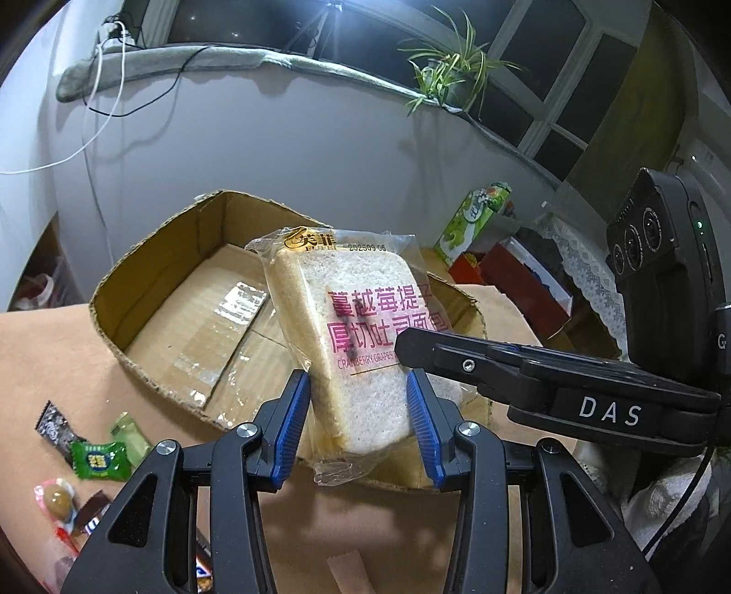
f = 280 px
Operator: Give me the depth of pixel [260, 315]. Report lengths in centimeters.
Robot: Seen from the camera, pixel [260, 315] lies at a depth of 22.0 cm.
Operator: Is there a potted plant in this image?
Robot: Yes
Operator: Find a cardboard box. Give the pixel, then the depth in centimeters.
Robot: [156, 278], 17.5 cm
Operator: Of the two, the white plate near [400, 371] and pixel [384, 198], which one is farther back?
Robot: I can't answer that: there isn't a white plate in the photo.
